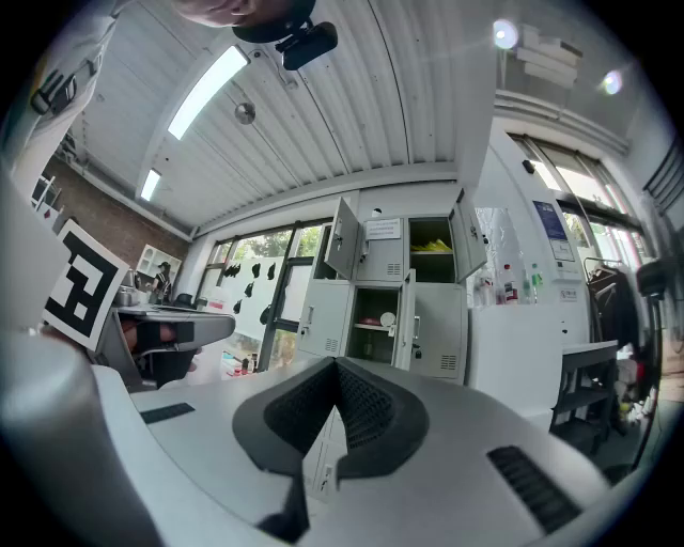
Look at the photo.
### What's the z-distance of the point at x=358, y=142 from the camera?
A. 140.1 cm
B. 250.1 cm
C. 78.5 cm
A. 140.1 cm

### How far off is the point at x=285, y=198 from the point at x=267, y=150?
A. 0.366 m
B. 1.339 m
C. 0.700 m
C. 0.700 m

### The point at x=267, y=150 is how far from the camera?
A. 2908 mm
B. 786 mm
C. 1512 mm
C. 1512 mm

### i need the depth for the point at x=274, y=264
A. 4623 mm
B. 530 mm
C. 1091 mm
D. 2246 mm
D. 2246 mm

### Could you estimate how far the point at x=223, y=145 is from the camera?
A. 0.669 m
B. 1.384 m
B. 1.384 m

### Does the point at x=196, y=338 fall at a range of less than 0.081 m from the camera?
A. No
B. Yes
A. No

